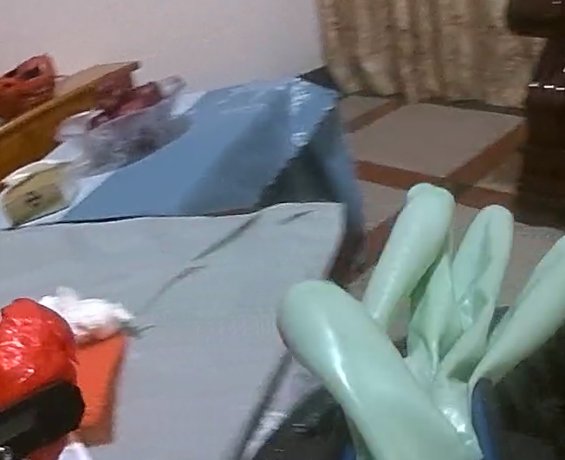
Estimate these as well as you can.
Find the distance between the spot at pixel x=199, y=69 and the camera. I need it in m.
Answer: The spot at pixel x=199, y=69 sits about 2.3 m away.
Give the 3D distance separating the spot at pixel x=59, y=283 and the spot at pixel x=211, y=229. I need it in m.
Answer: Somewhere around 0.2 m.
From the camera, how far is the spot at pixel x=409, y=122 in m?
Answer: It's roughly 2.1 m from the lens.
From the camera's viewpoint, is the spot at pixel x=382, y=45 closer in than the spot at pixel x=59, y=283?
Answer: no
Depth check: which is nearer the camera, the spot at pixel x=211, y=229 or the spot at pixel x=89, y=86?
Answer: The spot at pixel x=211, y=229 is closer to the camera.
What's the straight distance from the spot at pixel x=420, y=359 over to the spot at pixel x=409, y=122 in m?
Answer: About 2.1 m apart.
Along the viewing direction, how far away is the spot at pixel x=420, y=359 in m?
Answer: I'd say 0.1 m.
